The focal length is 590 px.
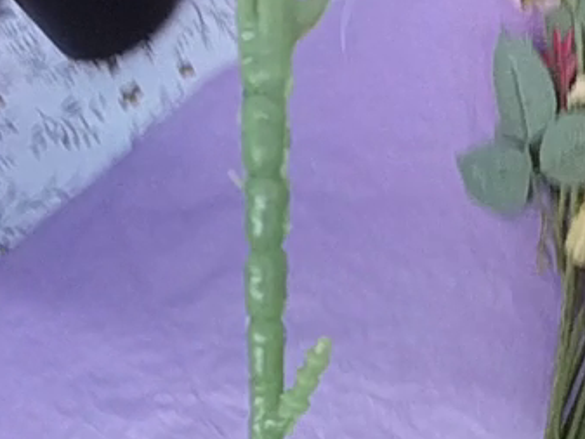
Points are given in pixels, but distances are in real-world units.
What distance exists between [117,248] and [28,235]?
0.070 meters

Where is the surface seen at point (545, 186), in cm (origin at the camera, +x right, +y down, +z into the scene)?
(11.5, -1.6, 25.2)

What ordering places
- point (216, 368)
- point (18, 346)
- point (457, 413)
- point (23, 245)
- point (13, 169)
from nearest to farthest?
1. point (457, 413)
2. point (216, 368)
3. point (18, 346)
4. point (23, 245)
5. point (13, 169)

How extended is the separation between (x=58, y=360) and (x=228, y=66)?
19.4 centimetres

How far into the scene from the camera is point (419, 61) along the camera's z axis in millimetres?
304

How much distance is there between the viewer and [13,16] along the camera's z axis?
0.438 meters

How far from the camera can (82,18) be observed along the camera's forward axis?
0.330 m

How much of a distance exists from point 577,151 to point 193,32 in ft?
0.793

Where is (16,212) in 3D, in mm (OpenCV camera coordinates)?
(-175, -6, 348)

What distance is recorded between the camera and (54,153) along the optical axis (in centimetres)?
35.6

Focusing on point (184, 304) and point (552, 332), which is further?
point (184, 304)

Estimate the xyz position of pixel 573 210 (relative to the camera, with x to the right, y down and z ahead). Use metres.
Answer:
(0.122, -0.005, 0.237)

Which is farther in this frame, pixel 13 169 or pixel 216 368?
pixel 13 169

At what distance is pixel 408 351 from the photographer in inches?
9.78

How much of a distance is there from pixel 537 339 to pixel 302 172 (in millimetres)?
139

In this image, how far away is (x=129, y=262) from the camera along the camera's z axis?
307 mm

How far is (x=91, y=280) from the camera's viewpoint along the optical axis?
0.310 meters

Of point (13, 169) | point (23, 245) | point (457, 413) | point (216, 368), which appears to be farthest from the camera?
point (13, 169)

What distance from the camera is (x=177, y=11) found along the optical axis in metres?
0.374

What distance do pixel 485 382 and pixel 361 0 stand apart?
223mm

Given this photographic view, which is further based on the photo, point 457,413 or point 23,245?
point 23,245

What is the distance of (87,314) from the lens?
30.1 centimetres
